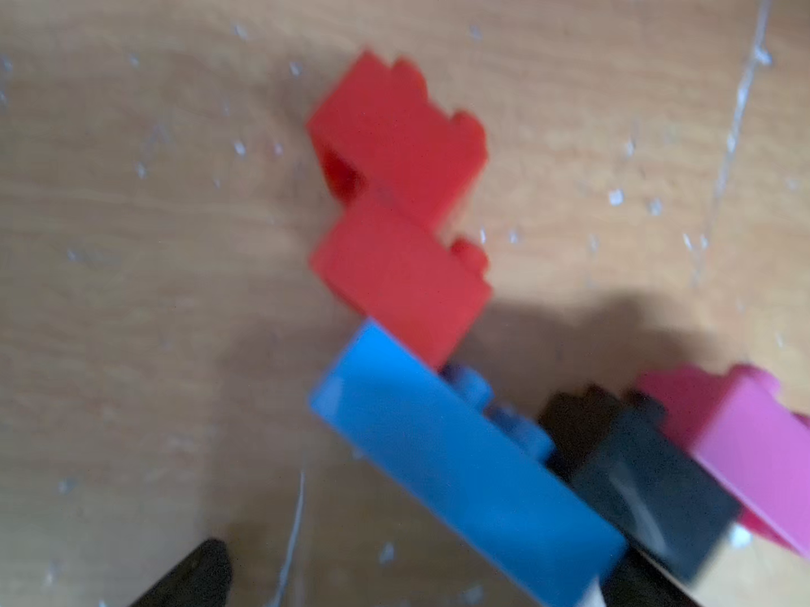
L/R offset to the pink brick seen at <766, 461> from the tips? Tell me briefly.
7.0 cm right or so.
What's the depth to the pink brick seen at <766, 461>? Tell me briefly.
Approximately 7.4 cm.
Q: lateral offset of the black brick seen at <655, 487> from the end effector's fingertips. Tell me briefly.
Estimate: 4.7 cm right.
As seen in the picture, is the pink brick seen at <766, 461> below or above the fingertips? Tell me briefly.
The pink brick seen at <766, 461> appears above the fingertips in the picture.
